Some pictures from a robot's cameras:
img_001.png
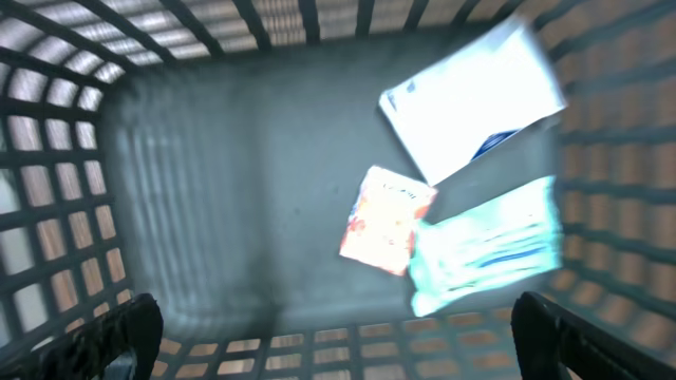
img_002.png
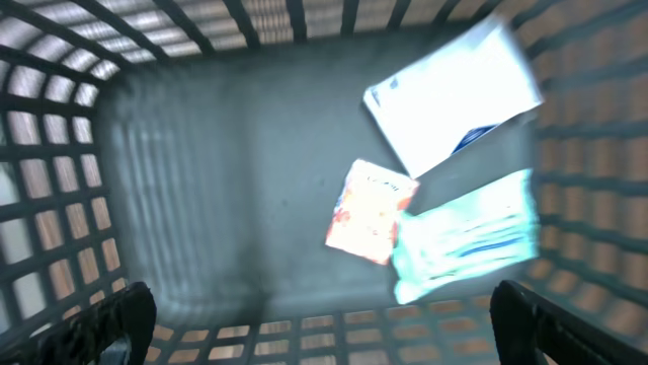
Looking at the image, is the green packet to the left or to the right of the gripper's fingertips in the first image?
Right
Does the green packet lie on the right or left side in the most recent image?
Right
